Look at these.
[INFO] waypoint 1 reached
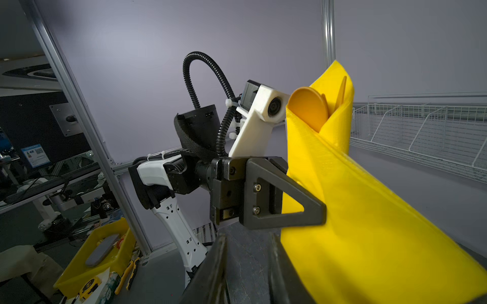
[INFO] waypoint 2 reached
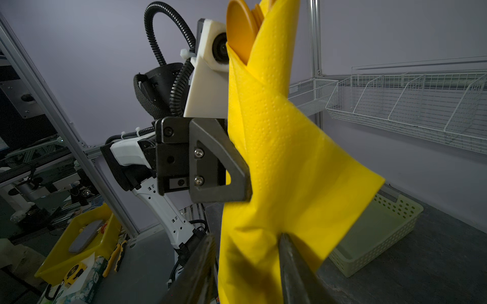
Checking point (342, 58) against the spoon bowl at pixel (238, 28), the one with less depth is the spoon bowl at pixel (238, 28).
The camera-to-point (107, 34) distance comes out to 535 mm.
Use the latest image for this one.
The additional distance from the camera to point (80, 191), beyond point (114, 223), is 210 mm.
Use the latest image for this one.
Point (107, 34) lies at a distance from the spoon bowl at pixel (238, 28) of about 671 mm.
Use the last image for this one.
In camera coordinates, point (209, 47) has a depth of 128 mm.
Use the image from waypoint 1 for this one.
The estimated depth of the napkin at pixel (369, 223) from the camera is 98 mm.
